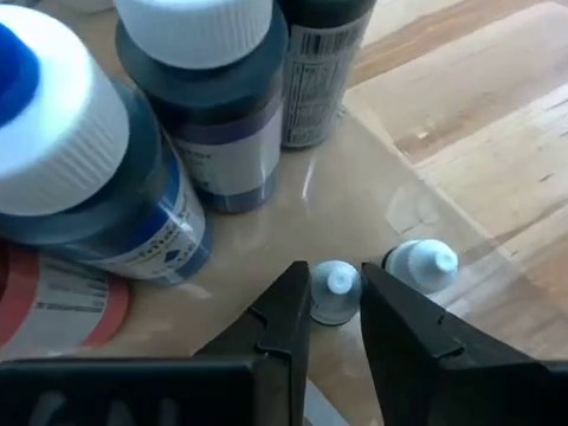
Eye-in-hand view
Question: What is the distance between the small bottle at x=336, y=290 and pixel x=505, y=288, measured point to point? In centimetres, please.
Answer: 8.8

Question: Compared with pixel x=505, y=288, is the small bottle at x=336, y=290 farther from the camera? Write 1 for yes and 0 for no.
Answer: 0

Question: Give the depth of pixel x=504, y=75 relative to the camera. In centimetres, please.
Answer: 17.5

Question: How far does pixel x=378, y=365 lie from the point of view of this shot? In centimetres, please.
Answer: 8.4

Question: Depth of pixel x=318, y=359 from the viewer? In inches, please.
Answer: 5.4

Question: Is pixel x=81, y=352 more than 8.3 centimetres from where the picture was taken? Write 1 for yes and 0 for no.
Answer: 1

